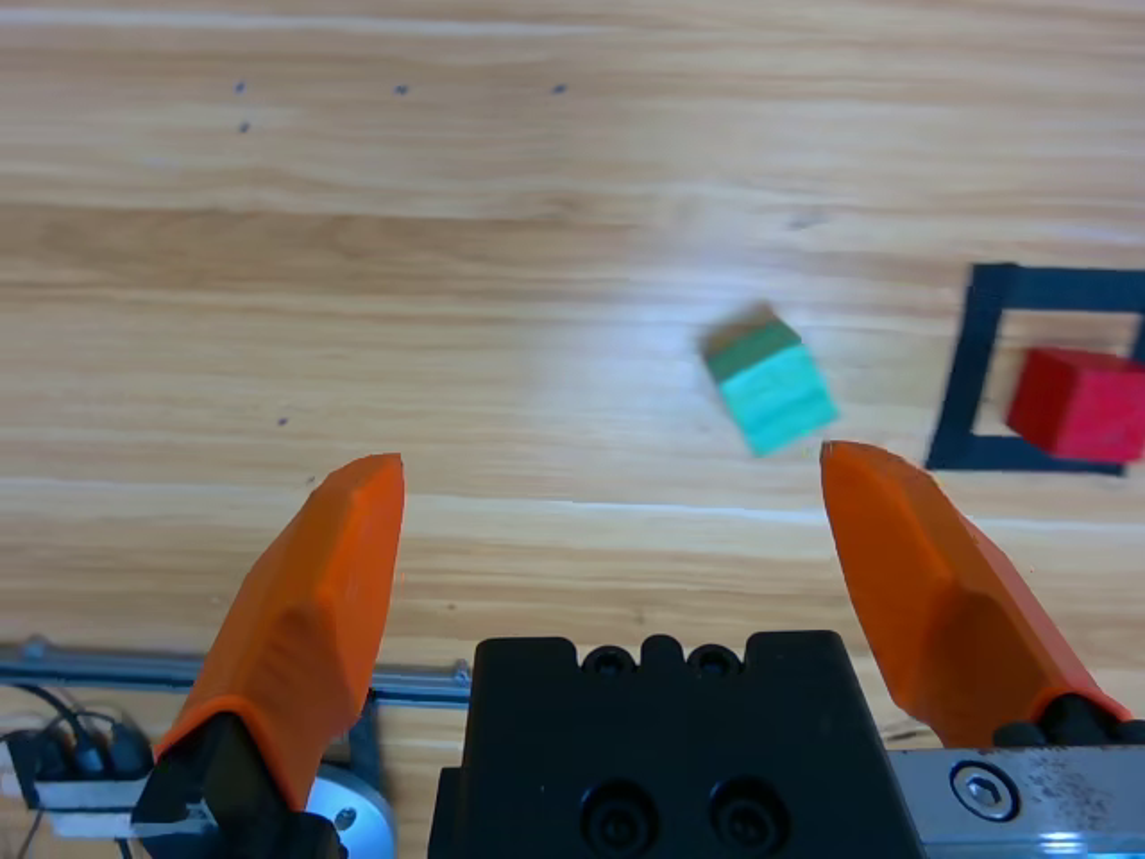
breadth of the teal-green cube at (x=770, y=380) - 4.0 cm.
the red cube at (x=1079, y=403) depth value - 29.6 cm.
